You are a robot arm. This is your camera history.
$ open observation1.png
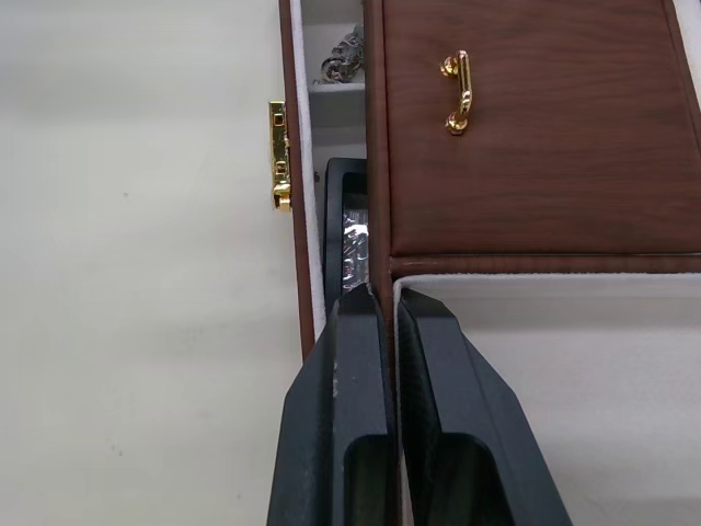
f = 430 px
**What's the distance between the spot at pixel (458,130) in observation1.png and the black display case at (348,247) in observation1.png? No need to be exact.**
6 centimetres

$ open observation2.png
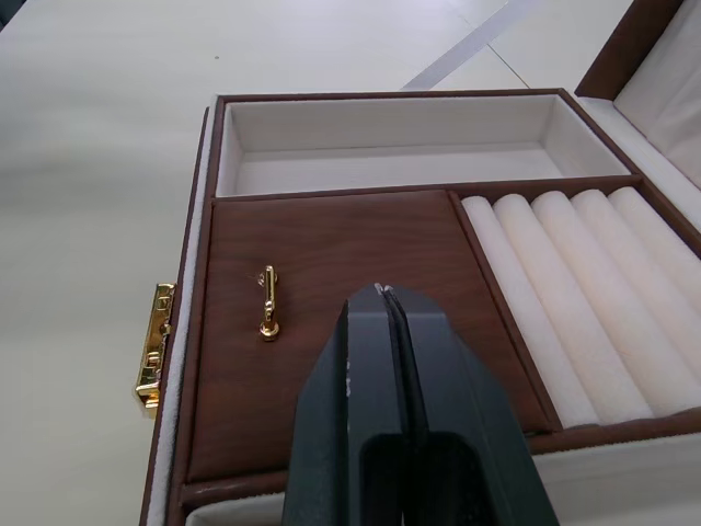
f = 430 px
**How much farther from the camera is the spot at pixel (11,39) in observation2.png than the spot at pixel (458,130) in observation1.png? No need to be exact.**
21 centimetres

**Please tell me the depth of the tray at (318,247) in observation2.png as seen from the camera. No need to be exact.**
13 centimetres

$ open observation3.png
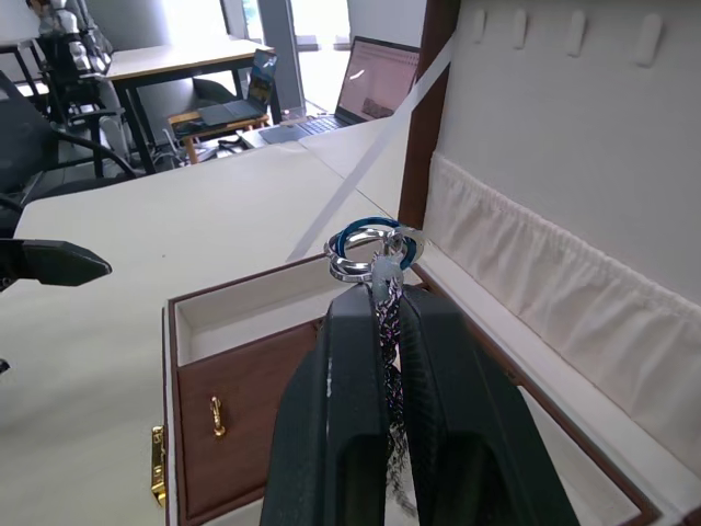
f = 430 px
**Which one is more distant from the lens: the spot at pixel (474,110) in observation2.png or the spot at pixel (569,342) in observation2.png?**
the spot at pixel (474,110) in observation2.png

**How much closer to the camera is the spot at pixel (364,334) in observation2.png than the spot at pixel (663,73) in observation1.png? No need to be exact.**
4 centimetres

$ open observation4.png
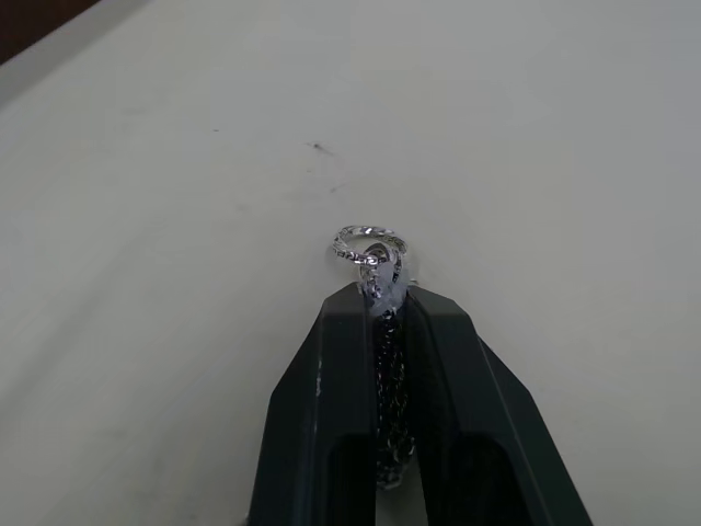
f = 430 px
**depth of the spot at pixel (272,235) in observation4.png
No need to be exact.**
11 centimetres

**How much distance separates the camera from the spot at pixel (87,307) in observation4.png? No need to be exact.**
10 centimetres

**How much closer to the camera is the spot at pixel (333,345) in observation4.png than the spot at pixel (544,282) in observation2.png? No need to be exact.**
6 centimetres

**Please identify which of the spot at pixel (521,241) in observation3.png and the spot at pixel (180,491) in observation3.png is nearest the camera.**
the spot at pixel (180,491) in observation3.png

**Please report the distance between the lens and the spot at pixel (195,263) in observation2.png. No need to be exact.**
12 centimetres

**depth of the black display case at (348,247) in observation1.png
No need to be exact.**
15 centimetres

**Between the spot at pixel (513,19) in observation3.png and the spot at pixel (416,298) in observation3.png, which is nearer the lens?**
the spot at pixel (416,298) in observation3.png

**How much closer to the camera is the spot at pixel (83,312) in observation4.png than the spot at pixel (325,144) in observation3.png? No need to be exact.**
58 centimetres

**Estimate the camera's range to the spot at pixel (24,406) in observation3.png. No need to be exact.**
29 centimetres

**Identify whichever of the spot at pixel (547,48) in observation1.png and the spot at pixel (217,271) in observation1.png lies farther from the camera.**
the spot at pixel (217,271) in observation1.png

